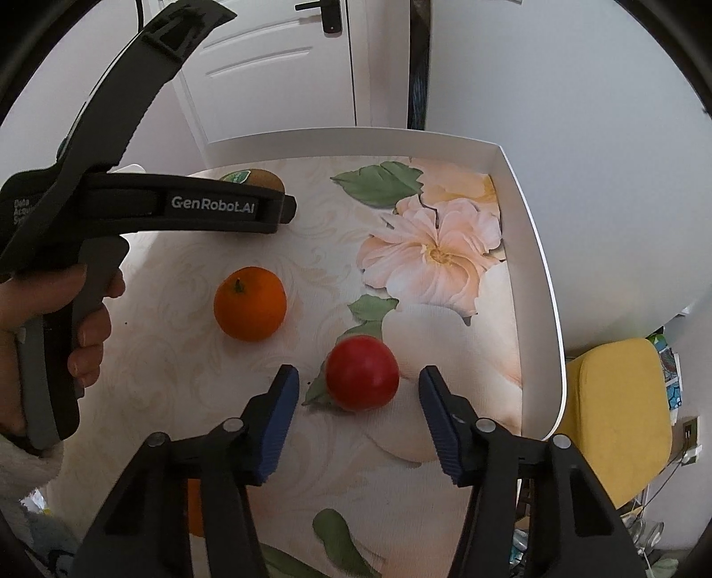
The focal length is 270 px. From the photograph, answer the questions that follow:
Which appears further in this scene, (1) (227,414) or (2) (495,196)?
(2) (495,196)

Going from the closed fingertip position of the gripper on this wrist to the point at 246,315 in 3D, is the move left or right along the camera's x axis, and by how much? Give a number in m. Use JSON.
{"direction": "left", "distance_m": 0.052}

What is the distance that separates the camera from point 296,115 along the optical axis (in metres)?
0.918

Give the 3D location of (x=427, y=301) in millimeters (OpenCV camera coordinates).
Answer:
(38, -1, 142)

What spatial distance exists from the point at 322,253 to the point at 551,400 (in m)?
0.145

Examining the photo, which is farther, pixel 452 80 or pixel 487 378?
pixel 452 80

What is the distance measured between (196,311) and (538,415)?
0.191 meters

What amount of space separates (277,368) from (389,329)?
60mm

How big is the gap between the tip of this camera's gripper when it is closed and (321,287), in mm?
55

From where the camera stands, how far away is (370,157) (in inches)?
7.82

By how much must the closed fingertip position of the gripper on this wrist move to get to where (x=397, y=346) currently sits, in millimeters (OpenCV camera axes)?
(19, -15, 3)

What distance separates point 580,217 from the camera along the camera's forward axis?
10.59 inches

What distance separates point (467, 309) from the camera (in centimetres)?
13.6

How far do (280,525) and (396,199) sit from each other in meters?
0.210

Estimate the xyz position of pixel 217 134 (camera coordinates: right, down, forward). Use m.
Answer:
(-0.665, -0.812, 1.000)

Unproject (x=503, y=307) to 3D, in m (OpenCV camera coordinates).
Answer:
(0.080, 0.002, 0.135)

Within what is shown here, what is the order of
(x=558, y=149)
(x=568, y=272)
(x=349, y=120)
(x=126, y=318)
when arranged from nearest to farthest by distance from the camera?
(x=126, y=318)
(x=558, y=149)
(x=568, y=272)
(x=349, y=120)

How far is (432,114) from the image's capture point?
21.7cm

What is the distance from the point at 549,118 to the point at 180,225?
321mm

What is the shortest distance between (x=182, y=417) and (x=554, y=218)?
44.1 cm

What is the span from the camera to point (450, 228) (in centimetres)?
16.7

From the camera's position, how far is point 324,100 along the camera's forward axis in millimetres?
845

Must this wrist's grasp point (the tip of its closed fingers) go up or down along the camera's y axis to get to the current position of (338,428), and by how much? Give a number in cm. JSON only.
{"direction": "down", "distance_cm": 2.0}

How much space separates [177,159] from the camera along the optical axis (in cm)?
94.6

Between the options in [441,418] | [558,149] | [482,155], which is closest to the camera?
[441,418]

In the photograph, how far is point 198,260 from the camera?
171mm

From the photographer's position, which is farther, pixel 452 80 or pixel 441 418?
pixel 452 80
